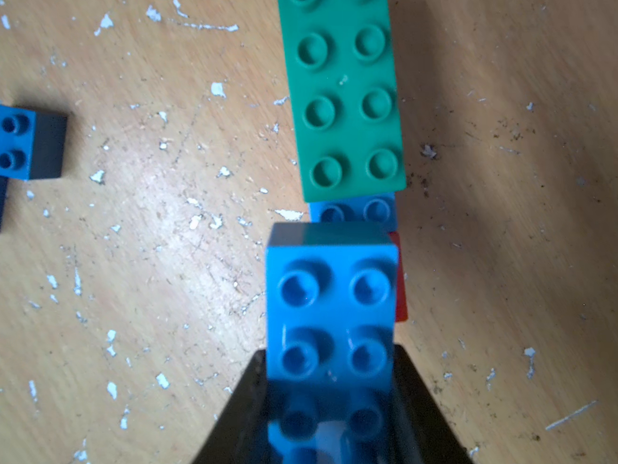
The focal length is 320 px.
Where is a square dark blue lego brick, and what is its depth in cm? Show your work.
Pixel: (15, 143)
Opposite edges: (8, 177), (20, 108)
Size in pixels = √((20 - 8)² + (177 - 108)²) = 70 px
Real size ≈ 3.2 cm
Depth = focal length × real size / size in pixels = 320 × 3.2 / 70 = 14.6 cm
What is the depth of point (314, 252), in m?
0.068
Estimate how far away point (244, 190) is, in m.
0.170
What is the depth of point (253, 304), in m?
0.174
